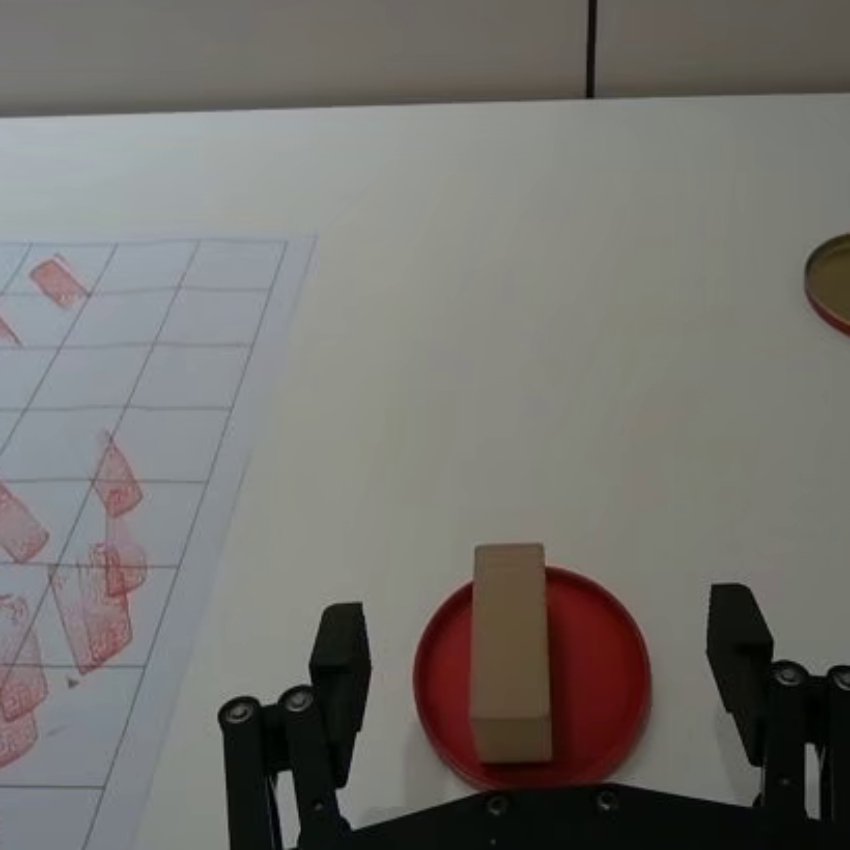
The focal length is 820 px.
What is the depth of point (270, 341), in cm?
32.3
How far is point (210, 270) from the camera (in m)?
0.35
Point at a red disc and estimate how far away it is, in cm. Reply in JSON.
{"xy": [606, 685], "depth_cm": 22.4}
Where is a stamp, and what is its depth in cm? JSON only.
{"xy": [513, 654], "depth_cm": 19.5}
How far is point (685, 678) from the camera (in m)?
0.23
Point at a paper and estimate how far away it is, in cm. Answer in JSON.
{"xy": [168, 355], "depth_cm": 31.8}
